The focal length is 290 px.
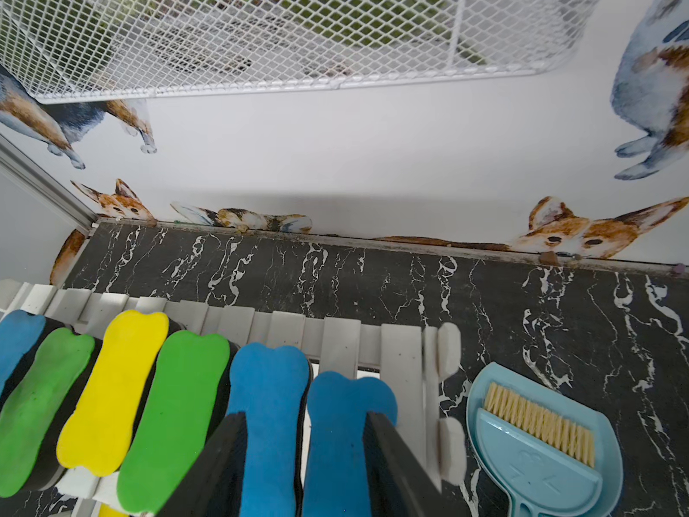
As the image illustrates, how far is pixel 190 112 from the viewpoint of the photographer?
0.38 meters

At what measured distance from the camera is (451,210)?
1.512ft

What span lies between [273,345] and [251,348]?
0.065 ft

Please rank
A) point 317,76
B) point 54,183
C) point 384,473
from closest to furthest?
point 384,473
point 317,76
point 54,183

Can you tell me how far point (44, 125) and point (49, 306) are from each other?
44.3cm

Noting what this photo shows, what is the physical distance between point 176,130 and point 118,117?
3.63 inches

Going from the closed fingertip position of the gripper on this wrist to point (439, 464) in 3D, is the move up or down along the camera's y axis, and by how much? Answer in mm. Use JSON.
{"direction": "down", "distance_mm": 30}

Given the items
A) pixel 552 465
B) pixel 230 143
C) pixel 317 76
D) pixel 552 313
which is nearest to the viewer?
pixel 317 76

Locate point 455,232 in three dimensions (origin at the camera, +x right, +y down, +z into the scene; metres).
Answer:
(0.174, -0.038, 0.498)

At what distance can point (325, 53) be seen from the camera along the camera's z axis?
18.0 cm

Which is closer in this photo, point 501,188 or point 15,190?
point 501,188

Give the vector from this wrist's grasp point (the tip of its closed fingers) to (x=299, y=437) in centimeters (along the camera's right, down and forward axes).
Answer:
(-0.7, 1.9, 2.6)

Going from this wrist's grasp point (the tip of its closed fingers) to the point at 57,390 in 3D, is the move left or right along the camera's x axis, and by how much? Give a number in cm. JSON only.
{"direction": "left", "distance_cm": 13.7}

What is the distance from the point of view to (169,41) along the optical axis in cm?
18.6

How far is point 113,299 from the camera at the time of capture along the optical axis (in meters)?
0.18

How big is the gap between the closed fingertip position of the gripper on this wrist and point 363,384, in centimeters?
3.9

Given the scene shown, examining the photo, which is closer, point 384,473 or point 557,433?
point 384,473

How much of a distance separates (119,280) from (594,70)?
0.73 meters

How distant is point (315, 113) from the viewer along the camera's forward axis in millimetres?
357

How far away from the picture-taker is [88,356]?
140mm

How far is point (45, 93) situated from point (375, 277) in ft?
1.42

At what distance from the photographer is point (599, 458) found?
0.35 m

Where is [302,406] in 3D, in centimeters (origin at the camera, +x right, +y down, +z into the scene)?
(-2.0, 6.2, 12.8)

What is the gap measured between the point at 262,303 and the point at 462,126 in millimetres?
365

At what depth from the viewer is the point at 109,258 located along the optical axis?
550 millimetres

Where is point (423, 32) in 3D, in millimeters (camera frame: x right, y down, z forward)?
(42, -117, 169)
